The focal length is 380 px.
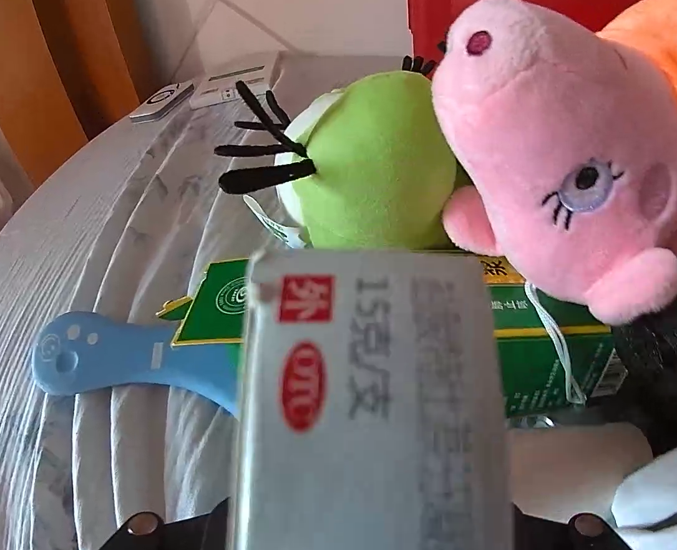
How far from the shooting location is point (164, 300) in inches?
10.14

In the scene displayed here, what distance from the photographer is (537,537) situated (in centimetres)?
6.1

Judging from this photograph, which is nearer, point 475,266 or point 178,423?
point 475,266

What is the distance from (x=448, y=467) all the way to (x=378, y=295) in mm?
34

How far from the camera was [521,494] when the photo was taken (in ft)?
0.389

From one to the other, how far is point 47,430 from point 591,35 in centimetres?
34.5

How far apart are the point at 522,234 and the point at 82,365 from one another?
0.836ft

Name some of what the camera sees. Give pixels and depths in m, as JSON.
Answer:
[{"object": "green box", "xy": [544, 353], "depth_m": 0.139}, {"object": "white medicine box", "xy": [370, 434], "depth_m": 0.059}, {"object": "green plush", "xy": [377, 178], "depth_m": 0.160}, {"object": "pink pig plush", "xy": [581, 171], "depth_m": 0.088}, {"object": "blue paddle", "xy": [113, 353], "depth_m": 0.210}]

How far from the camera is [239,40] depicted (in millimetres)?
605

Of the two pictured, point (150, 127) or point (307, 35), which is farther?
point (307, 35)

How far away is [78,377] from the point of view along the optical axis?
0.663 ft

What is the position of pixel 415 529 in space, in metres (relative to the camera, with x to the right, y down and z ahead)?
(0.012, 0.040, 0.050)

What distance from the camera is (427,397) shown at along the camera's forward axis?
6.2cm

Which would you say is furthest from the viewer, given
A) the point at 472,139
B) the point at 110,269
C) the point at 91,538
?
the point at 110,269

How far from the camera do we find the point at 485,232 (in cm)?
15.6

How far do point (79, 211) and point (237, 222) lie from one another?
228 millimetres

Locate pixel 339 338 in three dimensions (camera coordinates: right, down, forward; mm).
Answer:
(0, 11, 67)

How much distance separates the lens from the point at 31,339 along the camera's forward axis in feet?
0.818
